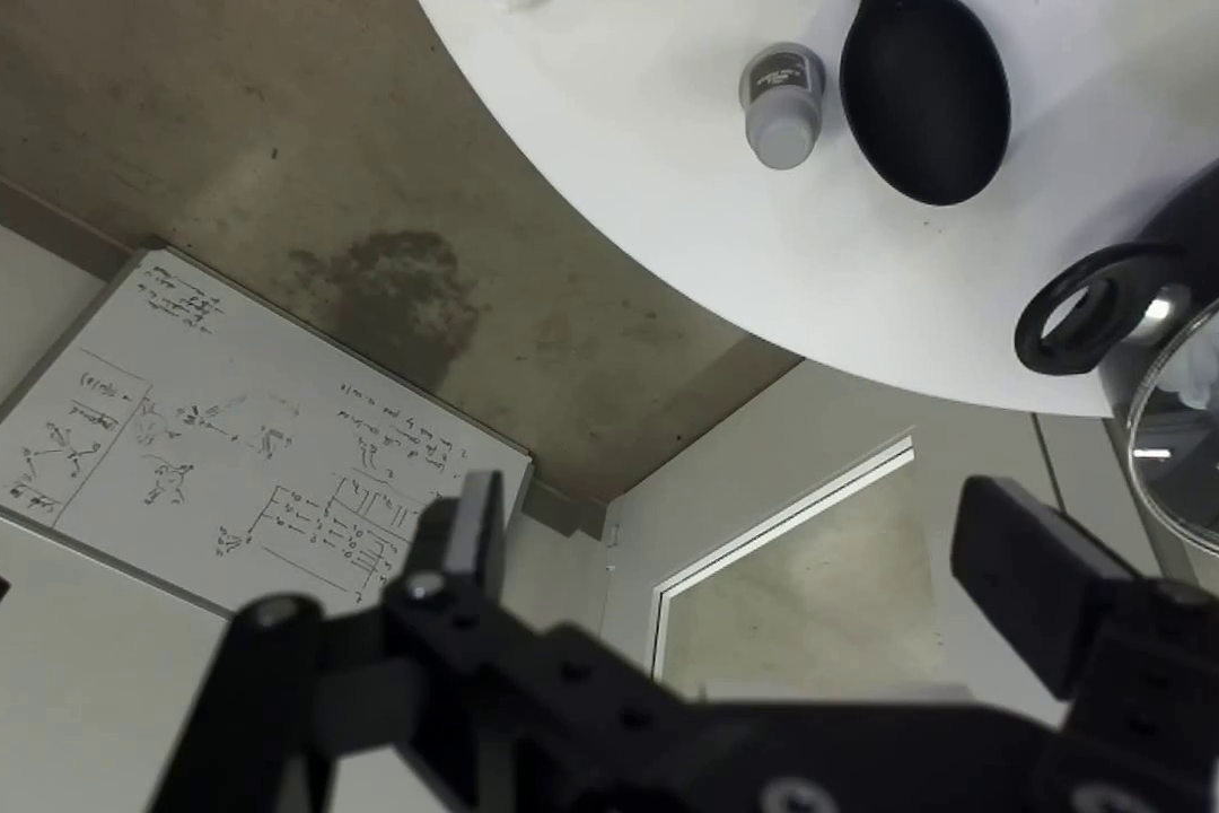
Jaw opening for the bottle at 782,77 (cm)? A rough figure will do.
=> 4 centimeters.
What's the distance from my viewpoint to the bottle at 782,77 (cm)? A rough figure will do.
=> 41 centimeters.
